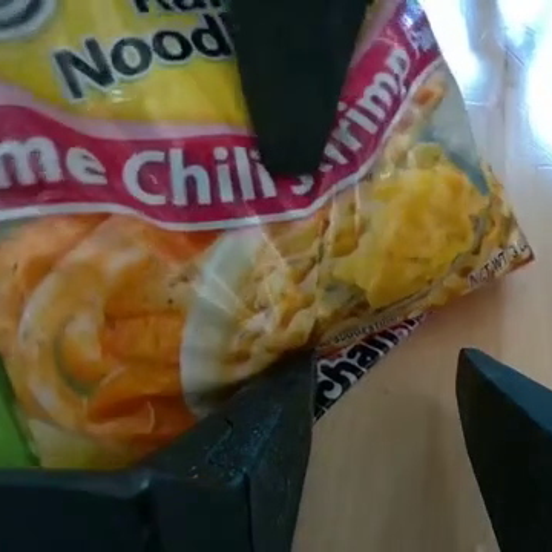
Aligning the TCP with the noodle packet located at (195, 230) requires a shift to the left.
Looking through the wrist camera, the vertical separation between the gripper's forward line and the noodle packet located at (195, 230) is 0.03 m up.
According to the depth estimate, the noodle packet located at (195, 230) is 0.08 m from the camera.
